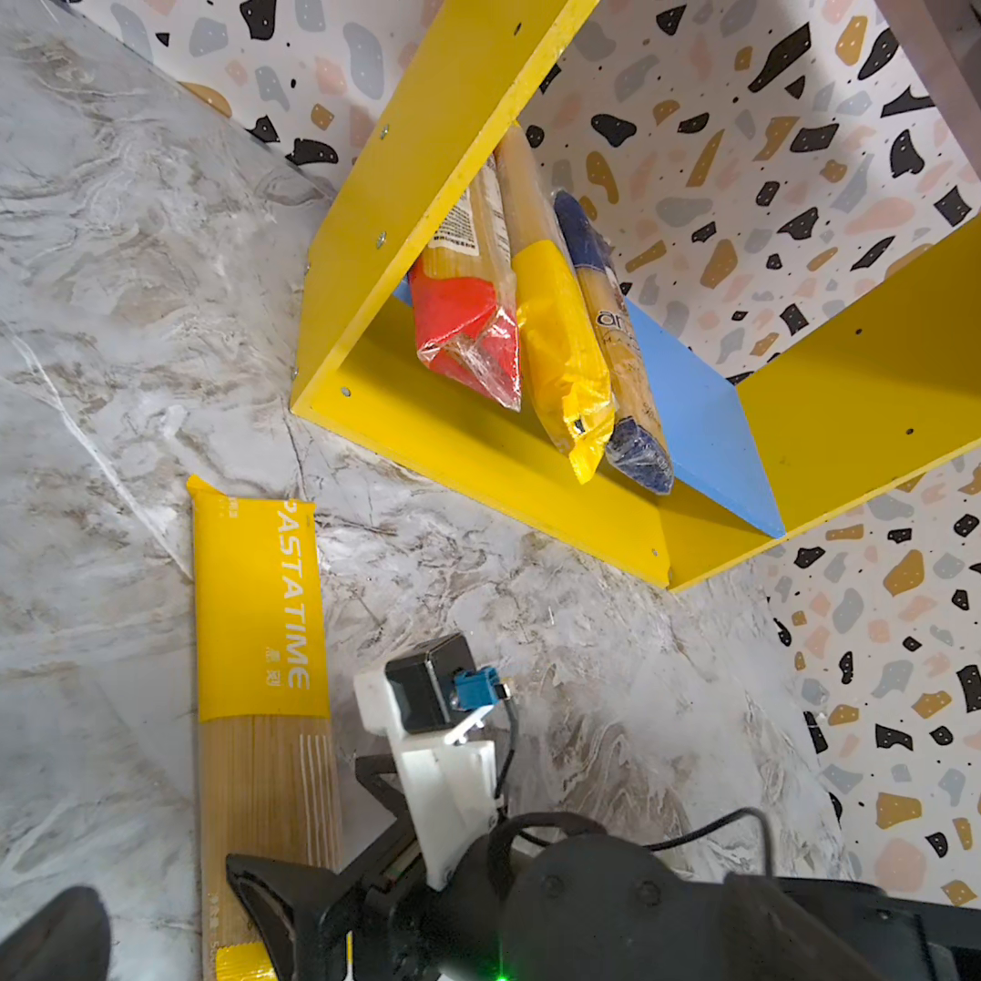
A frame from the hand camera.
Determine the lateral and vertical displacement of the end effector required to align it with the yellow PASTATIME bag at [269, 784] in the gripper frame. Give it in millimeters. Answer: 79 mm left, 161 mm down
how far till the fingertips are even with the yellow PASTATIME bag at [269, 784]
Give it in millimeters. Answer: About 193 mm
